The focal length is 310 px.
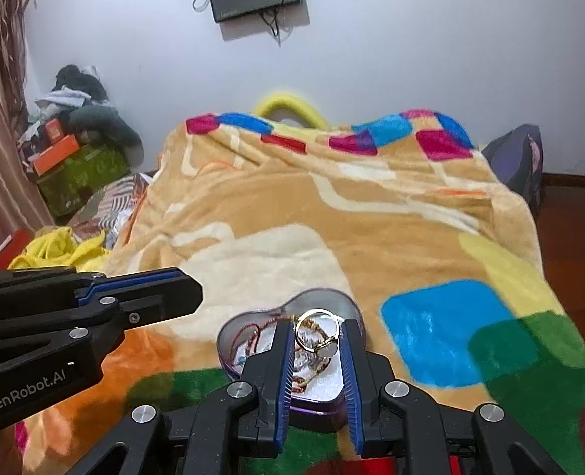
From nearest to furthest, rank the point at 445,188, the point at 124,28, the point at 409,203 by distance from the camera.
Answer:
the point at 409,203 < the point at 445,188 < the point at 124,28

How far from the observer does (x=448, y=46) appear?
104.2 centimetres

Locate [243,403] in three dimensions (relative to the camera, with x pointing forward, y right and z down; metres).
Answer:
(0.071, -0.013, 0.042)

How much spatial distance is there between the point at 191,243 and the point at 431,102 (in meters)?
1.303

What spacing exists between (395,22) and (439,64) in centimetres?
26.7

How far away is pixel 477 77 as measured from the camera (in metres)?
1.087

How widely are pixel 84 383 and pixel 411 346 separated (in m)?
0.199

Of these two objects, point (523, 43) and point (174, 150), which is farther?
point (523, 43)

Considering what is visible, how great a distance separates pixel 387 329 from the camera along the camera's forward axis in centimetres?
21.9

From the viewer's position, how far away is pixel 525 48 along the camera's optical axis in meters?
0.913

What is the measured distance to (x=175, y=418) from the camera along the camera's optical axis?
6.8cm

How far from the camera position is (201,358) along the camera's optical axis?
0.227 m

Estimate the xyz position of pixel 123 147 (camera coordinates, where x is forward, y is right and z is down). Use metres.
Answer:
(1.674, -1.054, -0.567)

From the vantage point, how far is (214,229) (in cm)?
37.3

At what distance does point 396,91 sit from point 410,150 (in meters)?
0.799

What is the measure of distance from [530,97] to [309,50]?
3.536ft

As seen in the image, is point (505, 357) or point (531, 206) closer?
point (505, 357)

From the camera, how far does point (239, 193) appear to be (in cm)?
40.2

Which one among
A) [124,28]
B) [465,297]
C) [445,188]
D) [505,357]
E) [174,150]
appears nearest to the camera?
[505,357]

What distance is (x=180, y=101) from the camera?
1.467m

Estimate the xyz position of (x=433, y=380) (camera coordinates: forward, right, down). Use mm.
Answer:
(170, 90, 92)

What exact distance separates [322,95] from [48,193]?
1.616 m

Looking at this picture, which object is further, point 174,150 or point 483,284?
point 174,150
